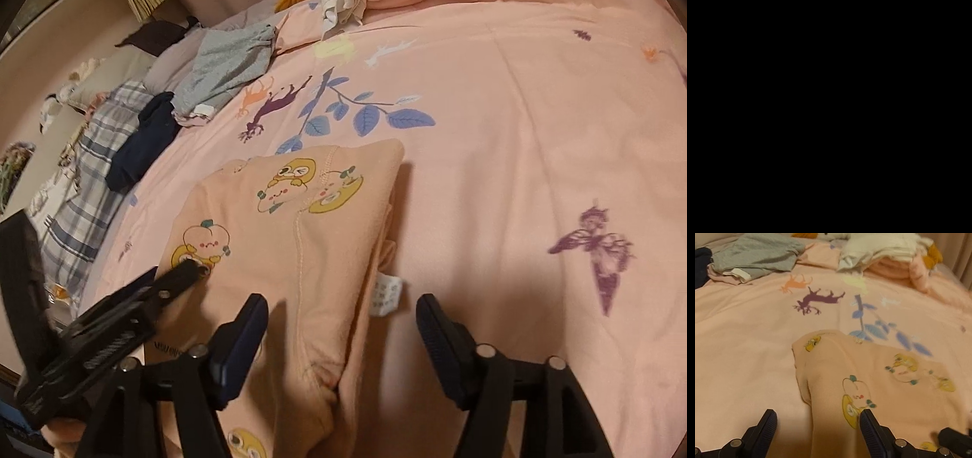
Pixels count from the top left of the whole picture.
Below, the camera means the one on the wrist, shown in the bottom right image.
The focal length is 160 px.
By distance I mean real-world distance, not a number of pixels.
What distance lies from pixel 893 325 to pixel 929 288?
1.127 feet

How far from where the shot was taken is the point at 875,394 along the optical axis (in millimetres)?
142

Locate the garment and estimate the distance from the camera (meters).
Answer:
(872, 380), 0.152 meters

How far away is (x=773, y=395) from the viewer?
0.146 meters

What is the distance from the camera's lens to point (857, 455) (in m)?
0.088

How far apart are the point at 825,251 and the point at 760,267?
222 millimetres

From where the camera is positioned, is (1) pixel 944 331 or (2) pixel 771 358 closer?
(2) pixel 771 358

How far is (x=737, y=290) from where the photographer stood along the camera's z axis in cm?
29.7

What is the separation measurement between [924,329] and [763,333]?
0.309 metres

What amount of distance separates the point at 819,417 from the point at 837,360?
0.183ft

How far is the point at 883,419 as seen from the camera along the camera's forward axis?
125 mm

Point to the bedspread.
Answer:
(717, 349)

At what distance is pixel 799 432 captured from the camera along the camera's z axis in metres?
0.123

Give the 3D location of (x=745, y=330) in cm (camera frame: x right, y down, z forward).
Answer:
(-12.7, -2.5, 20.7)

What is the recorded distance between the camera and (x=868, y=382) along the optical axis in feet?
0.487

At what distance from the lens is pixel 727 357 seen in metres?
0.169

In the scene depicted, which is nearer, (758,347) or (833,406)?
(833,406)

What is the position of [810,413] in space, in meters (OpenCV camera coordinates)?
(-0.022, 0.064, 0.140)

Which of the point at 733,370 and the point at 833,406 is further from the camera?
the point at 733,370
